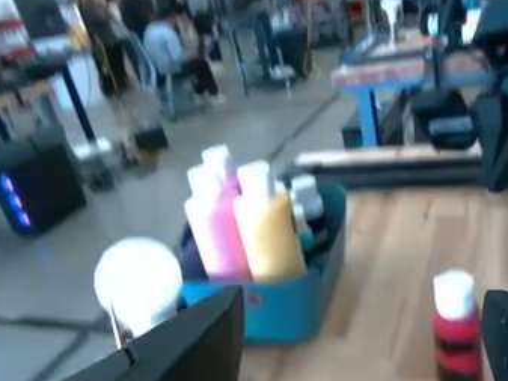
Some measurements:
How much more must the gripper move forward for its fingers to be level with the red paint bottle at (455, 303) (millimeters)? 192
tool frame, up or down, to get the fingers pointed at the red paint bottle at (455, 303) down
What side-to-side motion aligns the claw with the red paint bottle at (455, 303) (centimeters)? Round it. right 8
